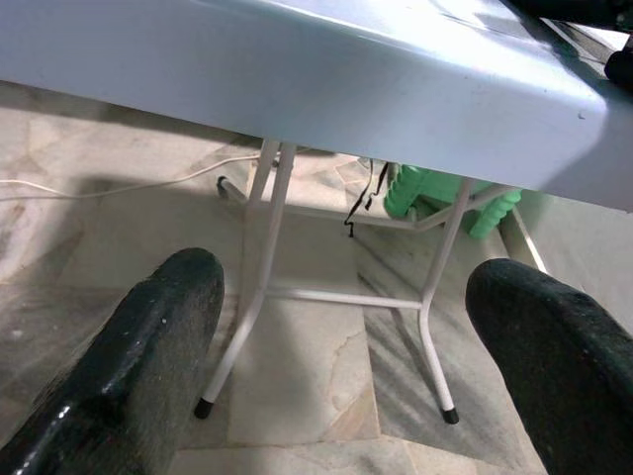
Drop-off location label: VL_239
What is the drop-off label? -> The drop-off label is VL_239.
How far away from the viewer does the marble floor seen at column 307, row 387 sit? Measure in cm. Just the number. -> 83.6
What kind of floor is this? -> It is a pale tiled floor with a marble-like pattern.
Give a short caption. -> A gripper's two dark fingers reach toward the space under a folding-style table.
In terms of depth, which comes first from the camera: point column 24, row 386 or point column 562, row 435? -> point column 562, row 435
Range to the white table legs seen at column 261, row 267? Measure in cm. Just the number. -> 76.0
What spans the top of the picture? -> It is a table with a smooth, pale top.
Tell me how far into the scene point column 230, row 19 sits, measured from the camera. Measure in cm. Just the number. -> 12.0
